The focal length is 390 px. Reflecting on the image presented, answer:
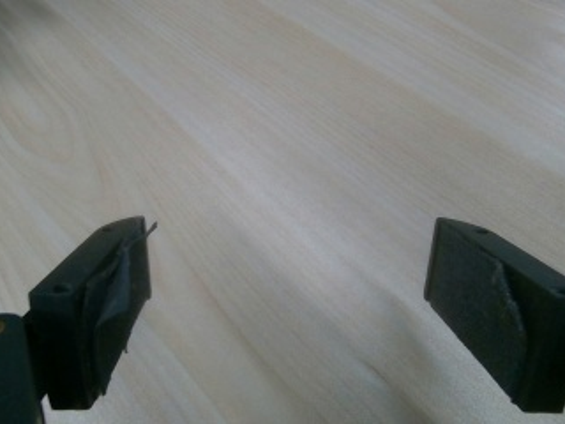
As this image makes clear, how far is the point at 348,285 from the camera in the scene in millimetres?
130

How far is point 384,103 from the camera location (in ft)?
0.54

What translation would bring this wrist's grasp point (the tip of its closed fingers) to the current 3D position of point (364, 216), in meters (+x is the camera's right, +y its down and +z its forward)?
(0.030, -0.005, 0.028)

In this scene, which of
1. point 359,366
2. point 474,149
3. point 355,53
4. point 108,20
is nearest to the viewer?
point 359,366

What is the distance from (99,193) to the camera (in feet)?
0.51

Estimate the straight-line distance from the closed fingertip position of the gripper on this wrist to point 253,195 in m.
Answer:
0.04

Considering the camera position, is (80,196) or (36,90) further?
(36,90)

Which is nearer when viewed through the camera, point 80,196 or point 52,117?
point 80,196

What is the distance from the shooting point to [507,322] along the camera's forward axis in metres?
0.07

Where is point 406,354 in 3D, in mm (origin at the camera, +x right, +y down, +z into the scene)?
(37, 43, 119)

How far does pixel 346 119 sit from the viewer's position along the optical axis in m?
0.16

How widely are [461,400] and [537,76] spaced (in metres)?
0.13

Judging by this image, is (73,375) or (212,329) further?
(212,329)

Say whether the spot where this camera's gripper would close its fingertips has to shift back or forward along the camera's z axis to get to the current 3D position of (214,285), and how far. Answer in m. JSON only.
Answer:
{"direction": "forward", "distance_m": 0.021}

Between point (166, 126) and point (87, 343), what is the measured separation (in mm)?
124

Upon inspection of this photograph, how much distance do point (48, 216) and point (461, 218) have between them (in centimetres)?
16.0

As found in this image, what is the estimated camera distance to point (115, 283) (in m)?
0.07

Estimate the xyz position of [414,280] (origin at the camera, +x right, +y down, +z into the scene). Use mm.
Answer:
(43, 22, 129)

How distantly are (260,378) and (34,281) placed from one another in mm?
94

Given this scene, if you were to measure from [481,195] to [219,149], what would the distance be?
0.330ft

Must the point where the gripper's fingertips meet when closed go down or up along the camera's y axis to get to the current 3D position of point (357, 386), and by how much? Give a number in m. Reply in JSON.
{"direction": "down", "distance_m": 0.045}

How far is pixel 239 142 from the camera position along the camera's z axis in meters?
0.16

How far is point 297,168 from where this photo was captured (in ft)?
0.50

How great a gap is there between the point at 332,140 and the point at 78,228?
0.358 feet

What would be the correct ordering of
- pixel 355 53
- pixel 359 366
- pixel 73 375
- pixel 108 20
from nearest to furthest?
pixel 73 375 < pixel 359 366 < pixel 355 53 < pixel 108 20

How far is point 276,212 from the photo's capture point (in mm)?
145

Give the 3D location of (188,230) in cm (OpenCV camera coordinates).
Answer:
(-3.6, 0.7, 14.5)
